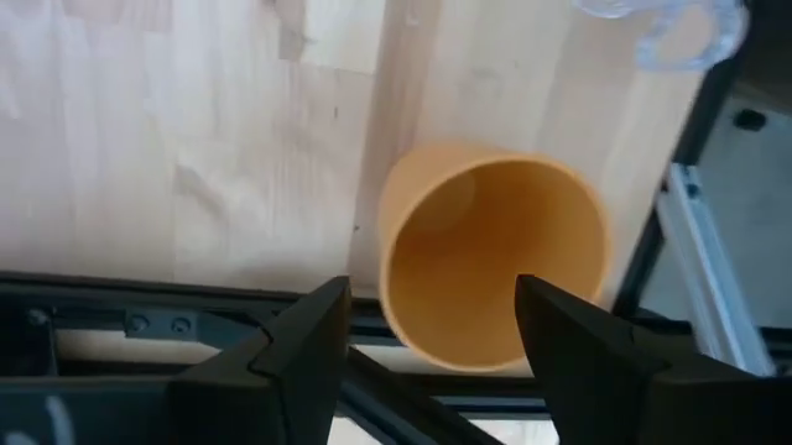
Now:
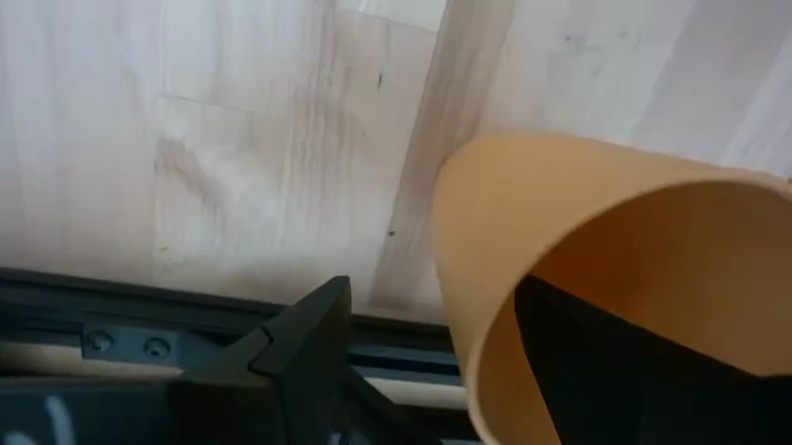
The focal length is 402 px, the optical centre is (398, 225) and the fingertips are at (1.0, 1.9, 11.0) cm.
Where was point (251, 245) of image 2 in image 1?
[249, 244]
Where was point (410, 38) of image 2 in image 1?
[354, 81]
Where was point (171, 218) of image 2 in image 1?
[187, 227]
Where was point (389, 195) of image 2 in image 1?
[351, 198]
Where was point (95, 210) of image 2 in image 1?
[129, 223]
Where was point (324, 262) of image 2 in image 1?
[307, 254]
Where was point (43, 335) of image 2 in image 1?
[95, 321]
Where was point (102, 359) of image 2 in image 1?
[140, 337]
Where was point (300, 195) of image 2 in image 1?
[283, 204]
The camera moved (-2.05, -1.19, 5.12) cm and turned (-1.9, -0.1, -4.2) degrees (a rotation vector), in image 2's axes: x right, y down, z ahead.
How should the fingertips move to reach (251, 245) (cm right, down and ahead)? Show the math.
In image 1: (249, 244)
Lens distortion: small
Without the rotation = (249, 244) rotated by (1.9, 0.1, 4.2) degrees = (249, 220)
Parallax in y = 220 - 245 = -25 px
Pixels from centre = 220 - 225 = -5 px
Depth = (focal length * move down - pixels from centre * move ahead) / parallax = (402 * (-1.19) - (-5) * 5.12) / (-25) = (-478.38 - (-25.6)) / (-25) = -452.78 / (-25) = 18.1 cm
Right of the camera = (x - centre x) * depth / focal length = (251 - 398) * 18.1 / 402 = -6.6 cm
Down from the camera = (y - centre y) * depth / focal length = (245 - 225) * 18.1 / 402 = 0.9 cm
From the fingertips = (right, down, depth) - fingertips = (-6.6, 0.9, 18.1) - (1.0, 1.9, 11.0) = (-7.6, -1.0, 7.1) cm
Would closing now pinch that exact spot? no
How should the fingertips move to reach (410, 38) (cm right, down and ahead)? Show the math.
In image 1: (354, 81)
Lens distortion: small
Without the rotation = (354, 81) rotated by (1.9, 0.1, 4.2) degrees = (365, 63)
Parallax in x = 365 - 410 = -45 px
Pixels from centre = 365 - 398 = -33 px
Depth = (focal length * move right - pixels from centre * move ahead) / parallax = (402 * (-2.05) - (-33) * 5.12) / (-45) = (-824.1 - (-168.96)) / (-45) = -655.14 / (-45) = 14.6 cm
Right of the camera = (x - centre x) * depth / focal length = (410 - 398) * 14.6 / 402 = 0.4 cm
Down from the camera = (y - centre y) * depth / focal length = (38 - 225) * 14.6 / 402 = -6.8 cm
From the fingertips = (right, down, depth) - fingertips = (0.4, -6.8, 14.6) - (1.0, 1.9, 11.0) = (-0.6, -8.7, 3.6) cm
Would closing now pinch that exact spot? no
